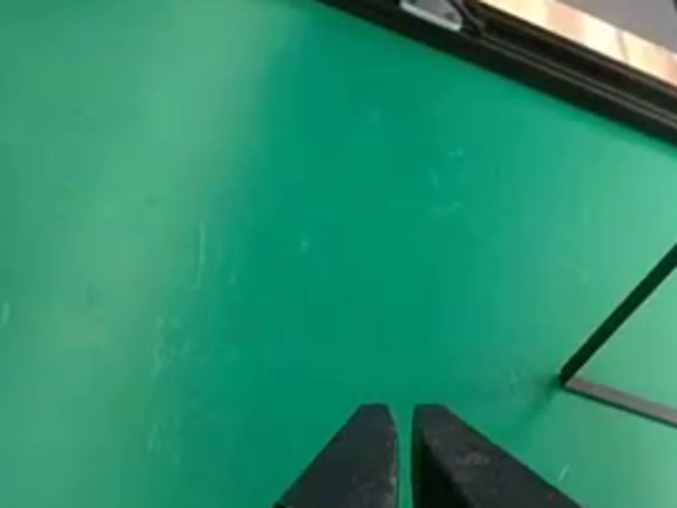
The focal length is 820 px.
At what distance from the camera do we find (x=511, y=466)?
3.30 inches

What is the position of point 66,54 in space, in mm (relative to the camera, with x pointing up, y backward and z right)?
(117, -492, -160)

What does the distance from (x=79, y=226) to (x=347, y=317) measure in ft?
0.460

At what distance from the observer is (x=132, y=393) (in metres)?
0.349

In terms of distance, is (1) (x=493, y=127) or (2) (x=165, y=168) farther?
(1) (x=493, y=127)

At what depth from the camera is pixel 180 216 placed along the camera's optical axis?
0.433 meters

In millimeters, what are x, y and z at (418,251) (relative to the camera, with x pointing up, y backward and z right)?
(1, -479, 46)

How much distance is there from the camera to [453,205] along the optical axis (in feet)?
1.715

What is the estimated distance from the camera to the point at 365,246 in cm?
46.7

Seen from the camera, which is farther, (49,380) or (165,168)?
(165,168)

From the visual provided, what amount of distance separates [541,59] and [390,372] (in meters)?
0.375

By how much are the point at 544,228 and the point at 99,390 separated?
1.033ft

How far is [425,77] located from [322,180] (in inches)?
6.74

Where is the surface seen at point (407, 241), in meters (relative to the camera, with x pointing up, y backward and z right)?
(0.007, -0.484, 0.041)

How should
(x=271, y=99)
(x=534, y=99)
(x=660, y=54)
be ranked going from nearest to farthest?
(x=271, y=99) < (x=534, y=99) < (x=660, y=54)

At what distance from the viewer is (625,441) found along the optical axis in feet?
1.424

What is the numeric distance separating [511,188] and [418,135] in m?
0.073

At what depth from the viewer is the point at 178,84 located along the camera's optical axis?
1.668ft

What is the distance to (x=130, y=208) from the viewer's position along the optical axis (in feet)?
1.389

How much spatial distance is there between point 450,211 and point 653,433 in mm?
177

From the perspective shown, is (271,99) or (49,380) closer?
(49,380)

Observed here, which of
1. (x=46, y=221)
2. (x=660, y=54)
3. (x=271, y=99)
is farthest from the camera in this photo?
(x=660, y=54)

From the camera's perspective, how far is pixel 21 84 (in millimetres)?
460
